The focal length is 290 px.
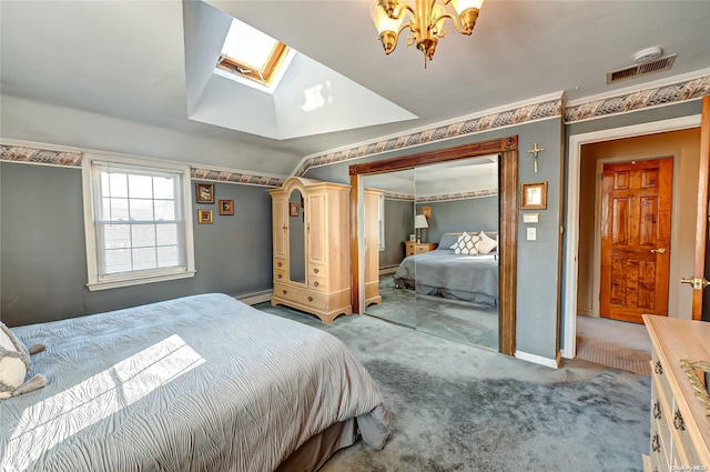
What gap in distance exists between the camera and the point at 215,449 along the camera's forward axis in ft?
3.49

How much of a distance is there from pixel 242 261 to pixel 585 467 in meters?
4.22

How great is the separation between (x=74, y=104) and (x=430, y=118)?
3327 millimetres

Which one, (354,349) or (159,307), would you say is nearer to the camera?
(159,307)

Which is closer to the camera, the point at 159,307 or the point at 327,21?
the point at 327,21

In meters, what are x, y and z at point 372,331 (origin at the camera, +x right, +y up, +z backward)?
(0.21, -1.15, -3.49)

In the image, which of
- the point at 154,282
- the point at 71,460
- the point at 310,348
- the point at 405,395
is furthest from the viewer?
the point at 154,282

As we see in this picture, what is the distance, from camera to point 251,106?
340cm

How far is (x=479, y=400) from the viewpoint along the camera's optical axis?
2.13m

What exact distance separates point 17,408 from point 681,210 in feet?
17.7

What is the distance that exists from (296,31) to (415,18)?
750 mm

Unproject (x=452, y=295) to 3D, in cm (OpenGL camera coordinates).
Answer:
(128, -79, -384)

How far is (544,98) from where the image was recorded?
250 cm

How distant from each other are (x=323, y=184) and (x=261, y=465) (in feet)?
9.95

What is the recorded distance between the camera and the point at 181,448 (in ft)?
3.23

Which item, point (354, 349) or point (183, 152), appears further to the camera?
point (183, 152)

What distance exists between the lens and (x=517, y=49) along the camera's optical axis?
185 centimetres

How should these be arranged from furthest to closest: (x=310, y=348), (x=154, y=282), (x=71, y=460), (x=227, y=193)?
1. (x=227, y=193)
2. (x=154, y=282)
3. (x=310, y=348)
4. (x=71, y=460)

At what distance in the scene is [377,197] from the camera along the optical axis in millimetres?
4387

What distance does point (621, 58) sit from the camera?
1915 millimetres

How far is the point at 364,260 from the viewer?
4.12m

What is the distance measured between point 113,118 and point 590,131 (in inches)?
177

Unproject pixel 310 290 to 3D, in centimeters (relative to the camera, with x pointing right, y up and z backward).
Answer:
(-62, -75, -398)
